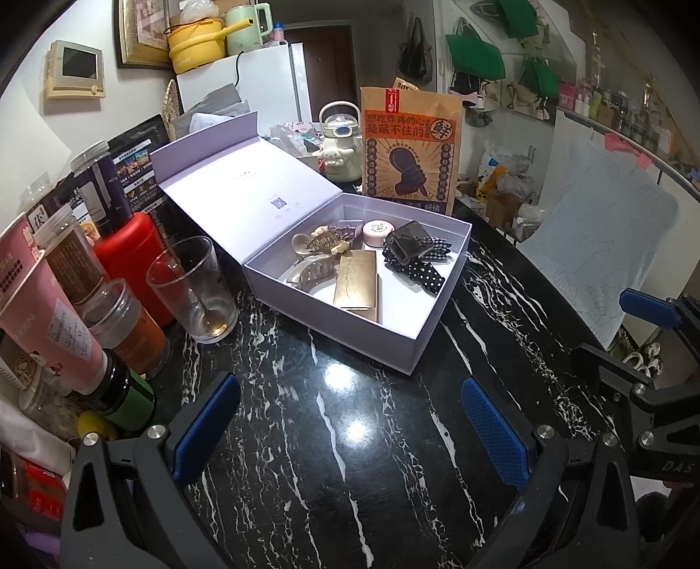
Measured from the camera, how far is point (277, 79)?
0.760m

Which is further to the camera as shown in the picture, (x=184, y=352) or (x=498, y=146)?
(x=498, y=146)

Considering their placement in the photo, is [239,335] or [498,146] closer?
[239,335]

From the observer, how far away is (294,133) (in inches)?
20.03

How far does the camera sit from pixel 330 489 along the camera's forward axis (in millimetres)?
183

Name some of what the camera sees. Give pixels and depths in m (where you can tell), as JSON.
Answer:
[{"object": "black marble counter", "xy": [342, 460], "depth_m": 0.202}, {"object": "drinking glass", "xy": [193, 289]}, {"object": "red bottle", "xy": [134, 267], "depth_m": 0.249}, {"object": "spoon", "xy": [205, 312], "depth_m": 0.266}, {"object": "white fridge", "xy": [257, 85], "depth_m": 0.747}]

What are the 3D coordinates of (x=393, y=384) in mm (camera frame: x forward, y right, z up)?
(251, 43, -86)

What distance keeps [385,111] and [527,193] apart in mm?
1745

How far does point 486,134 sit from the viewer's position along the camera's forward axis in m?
1.705

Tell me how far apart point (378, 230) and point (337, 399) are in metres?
0.258

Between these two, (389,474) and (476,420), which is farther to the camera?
(389,474)

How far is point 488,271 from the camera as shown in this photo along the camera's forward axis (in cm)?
35.5

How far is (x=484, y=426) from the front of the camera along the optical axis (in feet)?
0.276

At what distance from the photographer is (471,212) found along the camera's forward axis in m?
0.477

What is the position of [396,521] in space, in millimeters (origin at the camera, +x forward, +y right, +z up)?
(158, 38, -182)

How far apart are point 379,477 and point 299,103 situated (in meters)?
1.163

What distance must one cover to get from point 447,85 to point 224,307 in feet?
6.780

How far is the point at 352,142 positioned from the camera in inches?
20.50
